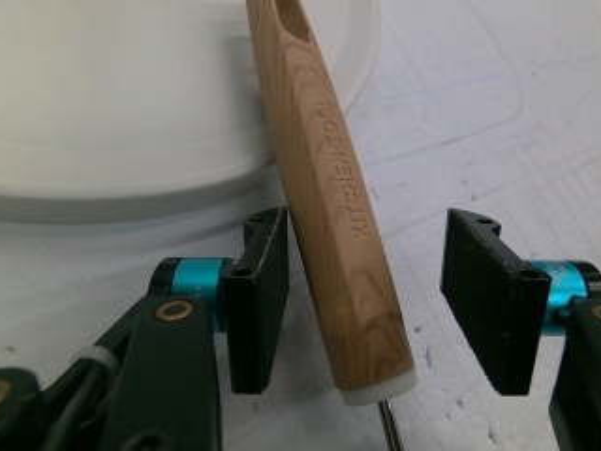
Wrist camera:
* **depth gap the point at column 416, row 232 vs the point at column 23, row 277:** 1.8 in
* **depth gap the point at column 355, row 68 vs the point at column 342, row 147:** 2.1 in
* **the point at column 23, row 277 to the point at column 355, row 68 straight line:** 4.6 in
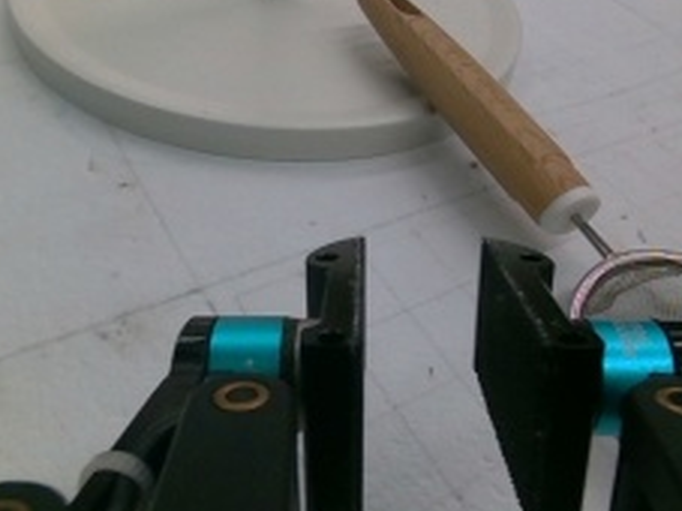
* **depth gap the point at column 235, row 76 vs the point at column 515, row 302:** 5.5 in
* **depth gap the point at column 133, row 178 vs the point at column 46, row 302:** 1.4 in
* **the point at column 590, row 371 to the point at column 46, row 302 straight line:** 5.4 in
